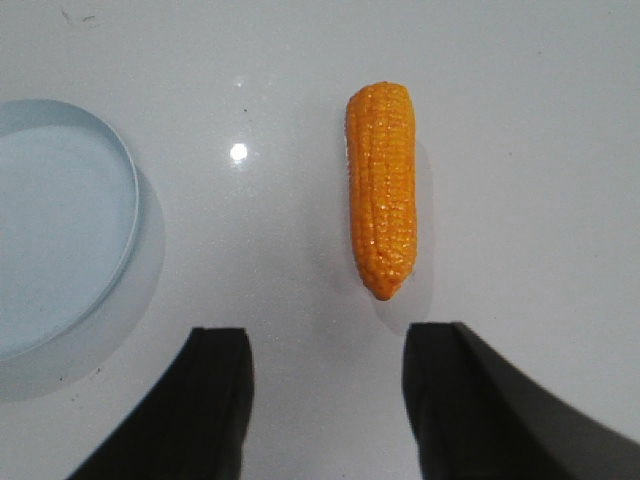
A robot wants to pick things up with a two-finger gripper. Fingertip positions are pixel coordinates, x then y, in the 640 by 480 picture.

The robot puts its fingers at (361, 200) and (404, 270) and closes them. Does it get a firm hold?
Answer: No

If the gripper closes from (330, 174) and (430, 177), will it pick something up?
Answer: Yes

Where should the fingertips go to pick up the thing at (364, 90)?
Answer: [[332, 198], [430, 197]]

